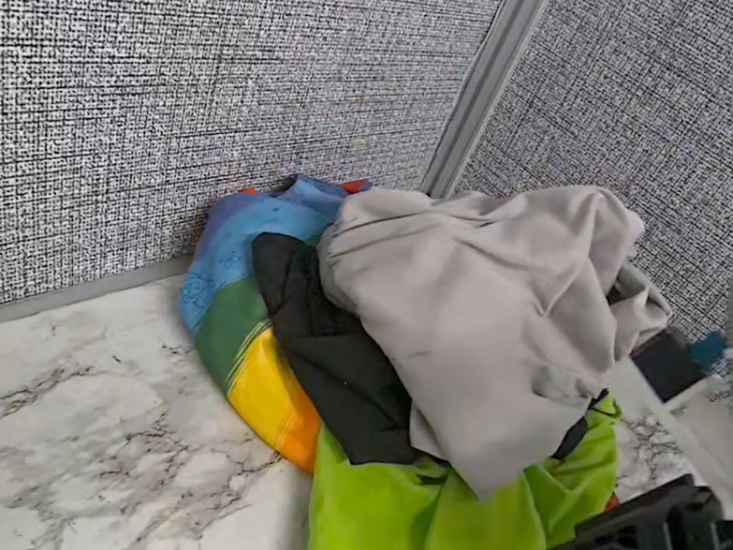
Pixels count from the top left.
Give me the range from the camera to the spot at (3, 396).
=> Roughly 16.9 inches.
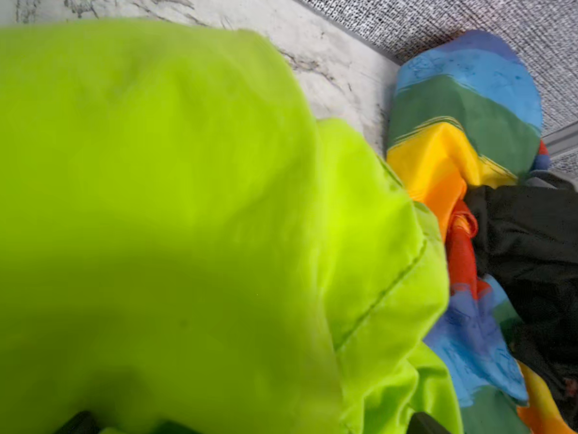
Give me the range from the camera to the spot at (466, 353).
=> Roughly 11.7 inches.
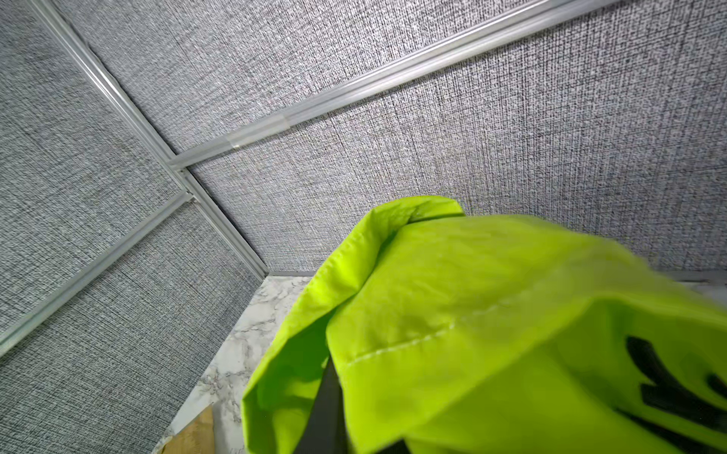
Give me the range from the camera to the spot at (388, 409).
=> Roughly 2.5 inches.
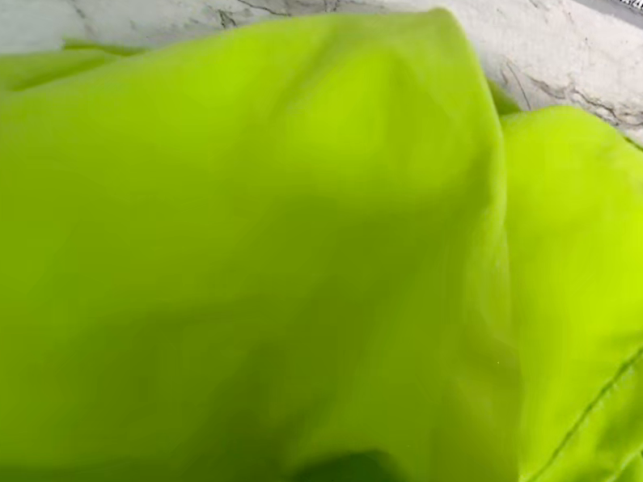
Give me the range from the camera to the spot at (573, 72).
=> Roughly 11.1 inches.
